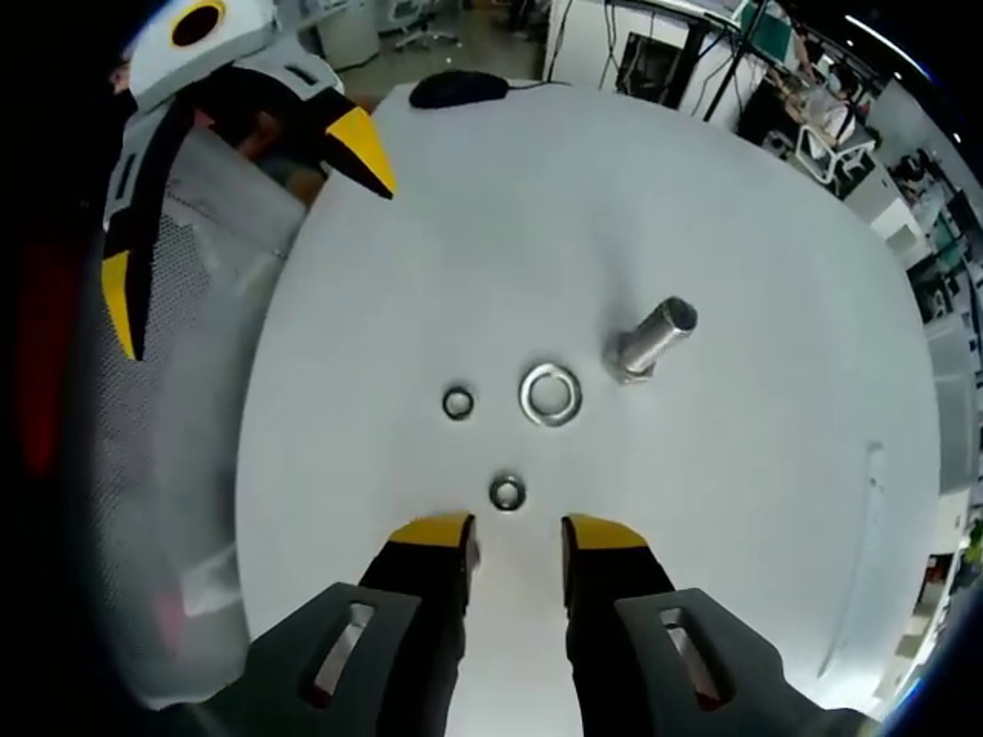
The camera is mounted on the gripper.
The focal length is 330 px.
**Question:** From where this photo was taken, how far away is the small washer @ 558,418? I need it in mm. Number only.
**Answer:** 173

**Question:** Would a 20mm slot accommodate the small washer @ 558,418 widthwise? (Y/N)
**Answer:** N

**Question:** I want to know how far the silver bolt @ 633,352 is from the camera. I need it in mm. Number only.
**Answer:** 157

